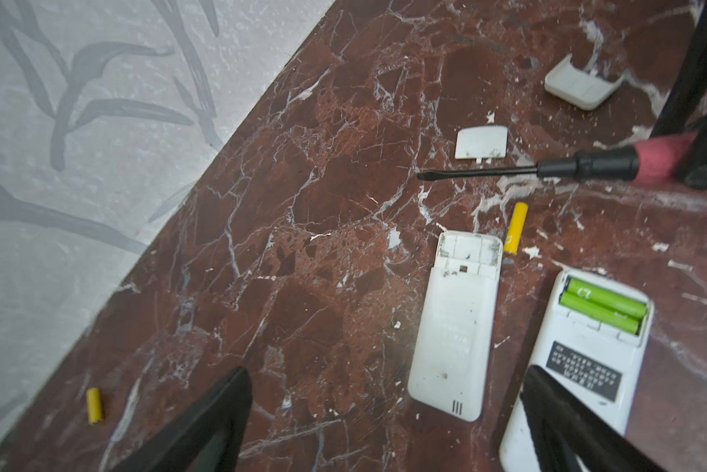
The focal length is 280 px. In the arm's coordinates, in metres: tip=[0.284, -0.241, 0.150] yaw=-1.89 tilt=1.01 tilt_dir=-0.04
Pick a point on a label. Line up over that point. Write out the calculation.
Label: at (575, 366)
Going straight down, the gripper lands at: (455, 382)
Gap right in the image ≈ 0.076 m
Gap up in the image ≈ 0.008 m
Image right, in the arm's axes = (cos(yaw), sin(yaw)) = (cos(-1.89), sin(-1.89)) = (-0.314, -0.949)
Image up, in the arm's axes = (-sin(yaw), cos(yaw)) = (0.949, -0.314)
Move = gap right · image right + gap up · image up = 0.076 · (-0.314, -0.949) + 0.008 · (0.949, -0.314) = (-0.016, -0.075) m
Goal = tip + move = (0.284, -0.241) + (-0.016, -0.075) = (0.268, -0.316) m
Length of the move = √((-0.016)² + (-0.075)²) = 0.077 m
Lined up to begin with (within 0.02 m)? 0.077 ≥ 0.02, so no
